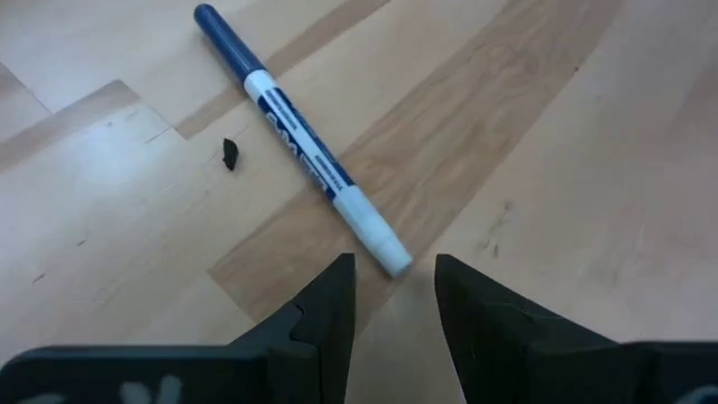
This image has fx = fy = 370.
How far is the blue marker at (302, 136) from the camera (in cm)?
12.8
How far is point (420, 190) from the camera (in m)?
0.129
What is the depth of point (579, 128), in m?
0.148
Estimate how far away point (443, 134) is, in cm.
14.1
